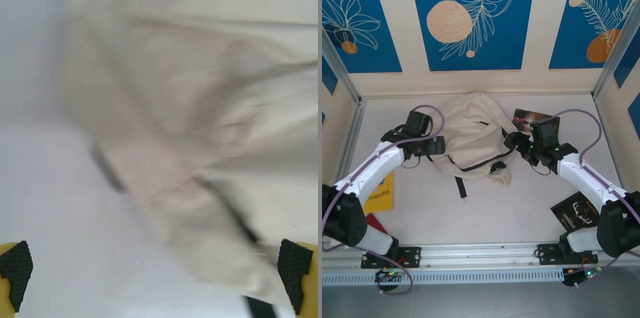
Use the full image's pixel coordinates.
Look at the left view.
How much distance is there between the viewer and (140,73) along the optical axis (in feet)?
0.74

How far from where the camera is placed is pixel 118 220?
0.24 metres

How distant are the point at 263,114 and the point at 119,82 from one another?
12.7 cm

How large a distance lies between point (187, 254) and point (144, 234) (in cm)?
4.2

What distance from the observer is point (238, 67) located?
0.23m

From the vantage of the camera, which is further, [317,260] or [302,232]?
[302,232]

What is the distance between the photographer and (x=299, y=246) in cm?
8.4

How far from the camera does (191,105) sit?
0.23 meters

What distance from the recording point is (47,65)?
245mm

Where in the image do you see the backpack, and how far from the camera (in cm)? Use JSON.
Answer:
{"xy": [222, 119], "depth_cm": 22.8}

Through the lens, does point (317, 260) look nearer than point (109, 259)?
Yes

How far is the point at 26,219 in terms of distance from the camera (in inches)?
9.02

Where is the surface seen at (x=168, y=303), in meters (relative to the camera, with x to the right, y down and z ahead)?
(0.008, 0.130, 0.233)

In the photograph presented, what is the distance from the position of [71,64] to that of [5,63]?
6.9cm

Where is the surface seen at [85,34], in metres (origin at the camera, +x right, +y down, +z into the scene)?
(-0.064, -0.110, 0.225)

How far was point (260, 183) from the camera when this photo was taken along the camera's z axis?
0.726 ft

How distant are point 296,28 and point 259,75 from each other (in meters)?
0.06
